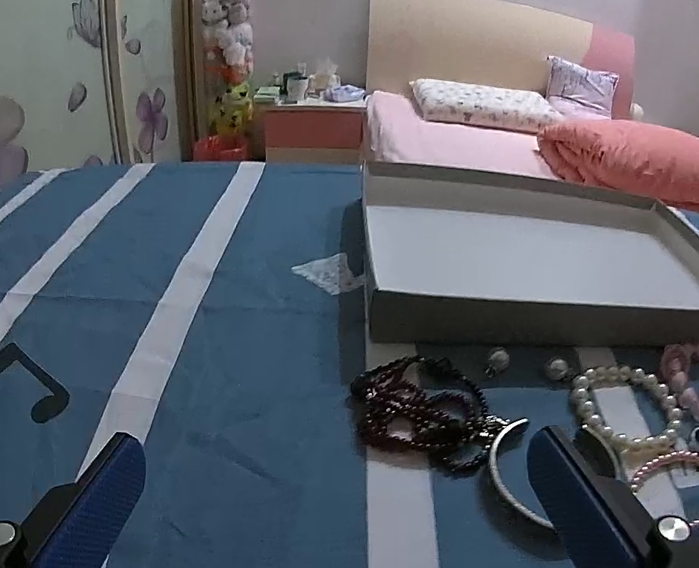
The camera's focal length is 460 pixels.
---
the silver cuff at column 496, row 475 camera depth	0.175 m
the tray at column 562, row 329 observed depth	0.245 m
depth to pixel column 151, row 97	1.610 m
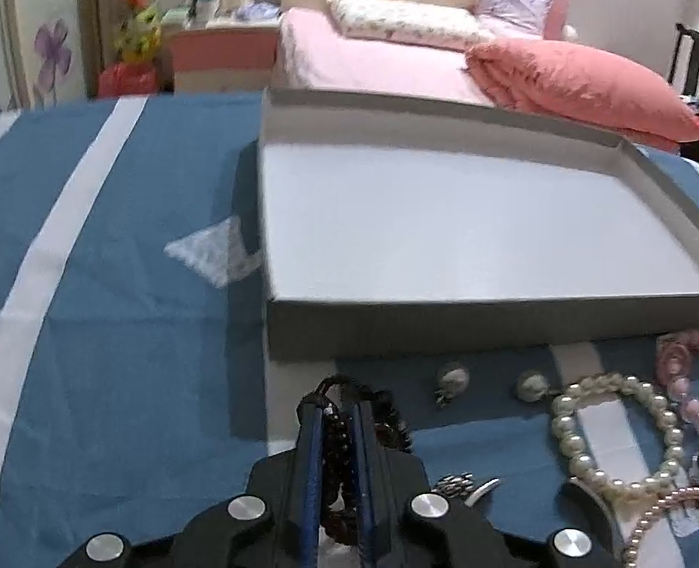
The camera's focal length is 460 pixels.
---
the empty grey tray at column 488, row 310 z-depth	0.167 m
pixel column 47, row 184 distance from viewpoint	0.243 m
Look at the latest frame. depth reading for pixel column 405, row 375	0.177 m
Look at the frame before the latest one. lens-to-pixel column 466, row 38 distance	1.952 m
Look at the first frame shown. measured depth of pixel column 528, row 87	2.061 m
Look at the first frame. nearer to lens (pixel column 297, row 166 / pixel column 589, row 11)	Pixel column 297, row 166
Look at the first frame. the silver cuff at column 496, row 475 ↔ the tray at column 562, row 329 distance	0.107 m
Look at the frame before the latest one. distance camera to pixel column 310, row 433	0.199 m
